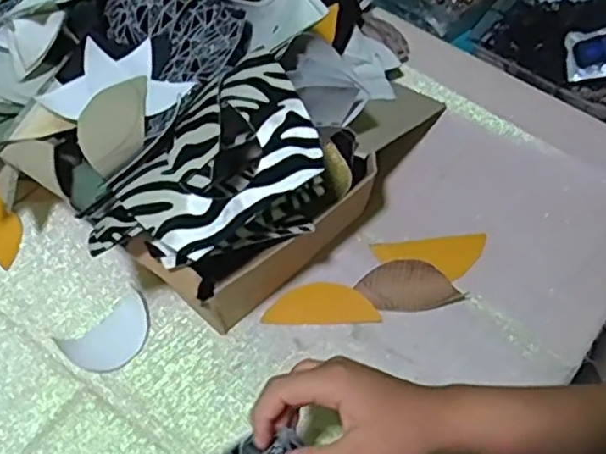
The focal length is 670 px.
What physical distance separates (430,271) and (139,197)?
28.4 cm

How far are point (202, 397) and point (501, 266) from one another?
0.297 m

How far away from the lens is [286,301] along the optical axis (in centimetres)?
61.4

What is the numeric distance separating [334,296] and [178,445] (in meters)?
0.188

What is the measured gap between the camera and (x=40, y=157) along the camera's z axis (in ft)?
1.729

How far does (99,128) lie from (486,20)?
54.1 cm

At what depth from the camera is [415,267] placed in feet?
2.028

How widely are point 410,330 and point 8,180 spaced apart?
37.3cm

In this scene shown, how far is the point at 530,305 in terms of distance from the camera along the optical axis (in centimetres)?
61.7

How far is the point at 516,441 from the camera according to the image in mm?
407

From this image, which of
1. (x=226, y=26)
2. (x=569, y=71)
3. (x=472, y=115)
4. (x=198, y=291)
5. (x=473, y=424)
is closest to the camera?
(x=473, y=424)

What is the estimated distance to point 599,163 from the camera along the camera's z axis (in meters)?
0.661

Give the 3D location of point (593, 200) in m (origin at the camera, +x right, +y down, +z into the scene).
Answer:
(0.278, -0.026, 0.658)

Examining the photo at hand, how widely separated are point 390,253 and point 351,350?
9.7 cm

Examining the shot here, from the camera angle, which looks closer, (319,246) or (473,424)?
(473,424)

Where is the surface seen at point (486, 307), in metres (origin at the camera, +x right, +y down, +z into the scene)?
(0.165, 0.072, 0.612)

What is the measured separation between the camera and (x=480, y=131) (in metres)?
0.681

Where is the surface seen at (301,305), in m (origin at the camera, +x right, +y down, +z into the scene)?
(-0.002, 0.072, 0.613)

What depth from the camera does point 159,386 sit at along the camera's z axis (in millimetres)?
579

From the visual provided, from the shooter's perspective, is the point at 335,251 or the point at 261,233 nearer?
the point at 261,233

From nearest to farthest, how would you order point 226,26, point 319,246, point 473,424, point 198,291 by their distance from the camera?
point 473,424 → point 198,291 → point 226,26 → point 319,246

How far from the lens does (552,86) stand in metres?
0.805
